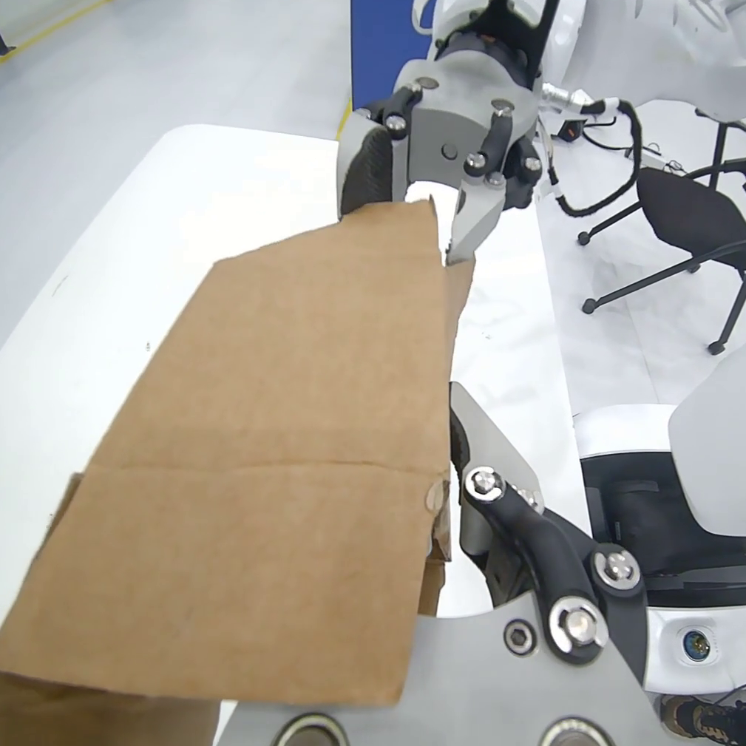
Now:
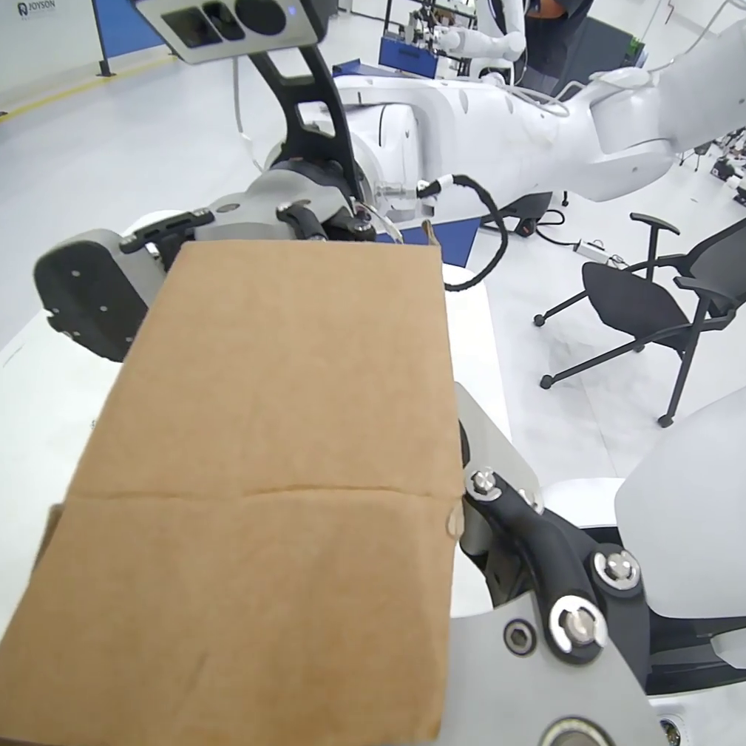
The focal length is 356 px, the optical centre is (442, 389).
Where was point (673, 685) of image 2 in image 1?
[703, 600]
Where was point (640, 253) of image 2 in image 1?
[703, 157]
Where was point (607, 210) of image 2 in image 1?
[672, 107]
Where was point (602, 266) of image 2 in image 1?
[660, 172]
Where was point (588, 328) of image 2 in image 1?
[638, 246]
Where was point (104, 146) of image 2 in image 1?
[116, 70]
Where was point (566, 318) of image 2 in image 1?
[614, 235]
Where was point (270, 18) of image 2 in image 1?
moved
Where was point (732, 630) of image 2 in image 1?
out of view
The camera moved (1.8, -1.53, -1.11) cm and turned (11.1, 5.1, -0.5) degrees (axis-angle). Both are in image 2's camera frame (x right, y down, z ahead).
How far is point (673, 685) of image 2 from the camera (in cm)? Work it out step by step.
In image 1: (703, 600)
Lens distortion: too large to triangulate
Depth ≈ 58.3 cm
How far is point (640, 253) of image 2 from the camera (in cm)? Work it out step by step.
In image 1: (703, 157)
Lens distortion: too large to triangulate
Depth ≈ 276.6 cm
